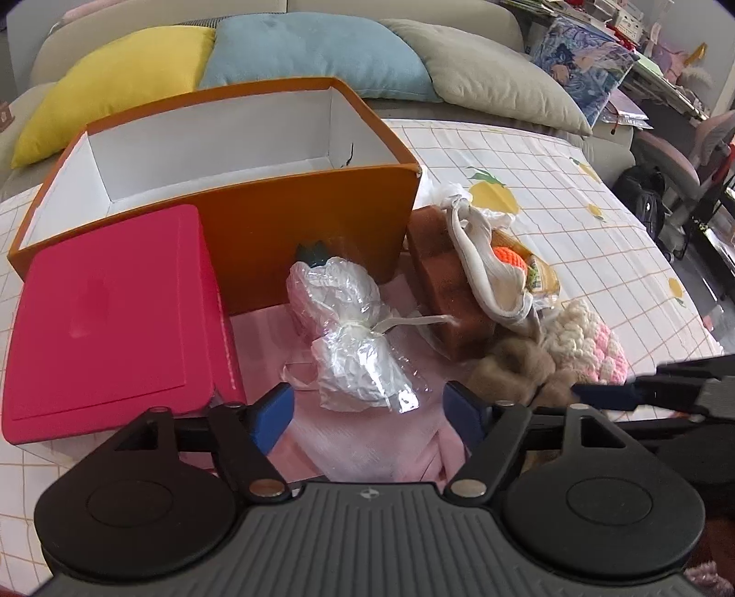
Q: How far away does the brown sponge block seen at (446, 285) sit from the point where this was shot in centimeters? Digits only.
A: 22.0
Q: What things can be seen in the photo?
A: Boxes, a plastic bag, a brown block, pink cloth, cushions, a sofa and a gripper
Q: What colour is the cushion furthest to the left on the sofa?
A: Yellow
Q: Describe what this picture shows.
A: A robot gripper is over a table with a checked cloth, where two boxes, a tied clear plastic bag and other small items sit in front of a sofa with cushions.
